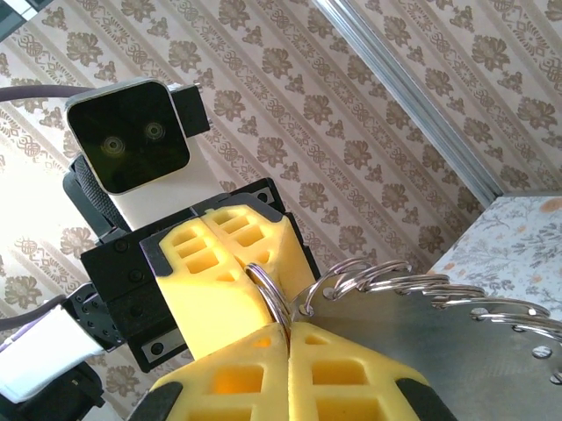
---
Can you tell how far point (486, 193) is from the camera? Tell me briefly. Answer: Around 32.1 inches.
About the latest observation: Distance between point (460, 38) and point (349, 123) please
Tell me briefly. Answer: Around 10.5 inches, point to point.
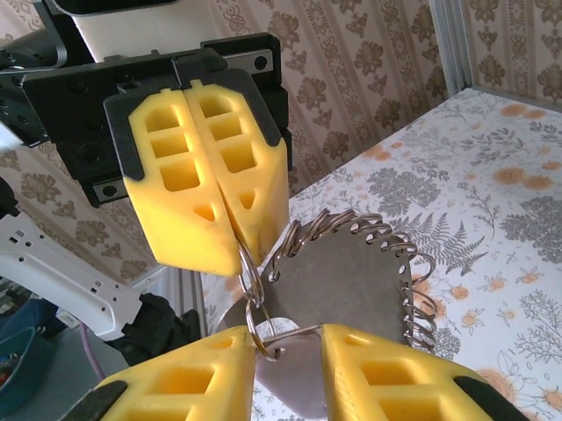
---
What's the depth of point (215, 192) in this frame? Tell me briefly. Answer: The camera is 3.9 inches from point (215, 192).
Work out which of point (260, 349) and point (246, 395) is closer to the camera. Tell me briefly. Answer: Point (246, 395), it seems.
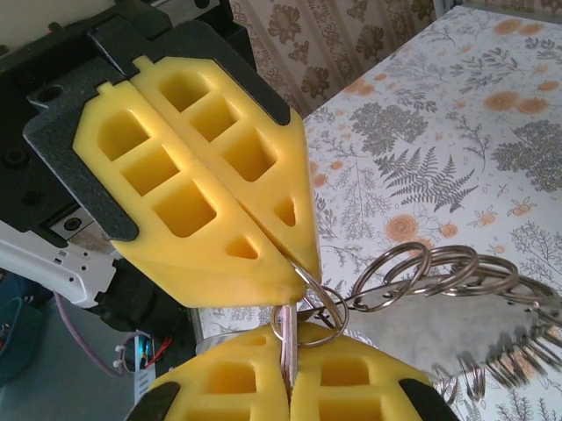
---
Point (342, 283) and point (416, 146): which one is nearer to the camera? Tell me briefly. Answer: Point (342, 283) sits closer.
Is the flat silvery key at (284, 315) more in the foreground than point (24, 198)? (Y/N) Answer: Y.
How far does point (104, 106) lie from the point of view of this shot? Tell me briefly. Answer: The depth is 3.0 inches.
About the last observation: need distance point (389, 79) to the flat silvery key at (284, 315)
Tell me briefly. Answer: Somewhere around 25.9 inches.
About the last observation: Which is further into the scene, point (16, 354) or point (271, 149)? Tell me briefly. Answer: Farther: point (16, 354)
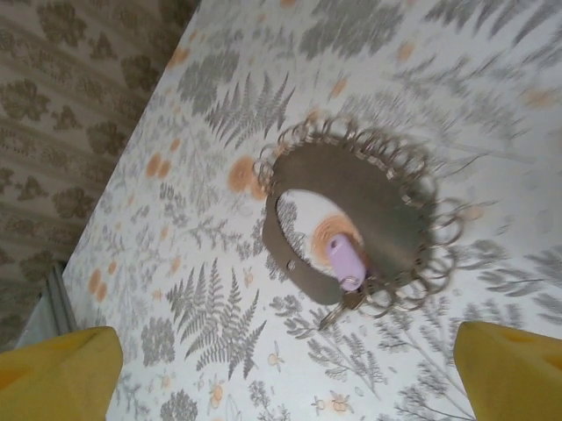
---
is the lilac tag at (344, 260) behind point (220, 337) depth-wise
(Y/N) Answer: N.
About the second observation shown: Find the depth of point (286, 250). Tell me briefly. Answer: Maybe 4.6 inches.
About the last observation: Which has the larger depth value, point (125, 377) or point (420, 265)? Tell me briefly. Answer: I'd go with point (125, 377).
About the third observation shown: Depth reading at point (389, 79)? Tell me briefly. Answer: About 25.3 inches from the camera.
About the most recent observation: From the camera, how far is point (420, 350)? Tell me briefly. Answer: The camera is 7.9 inches from point (420, 350).
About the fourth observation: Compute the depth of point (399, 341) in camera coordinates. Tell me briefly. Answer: 8.2 inches.
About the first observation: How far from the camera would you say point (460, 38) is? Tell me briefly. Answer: Depth: 23.4 inches.
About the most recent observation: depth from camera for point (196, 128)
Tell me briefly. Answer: The depth is 18.4 inches.
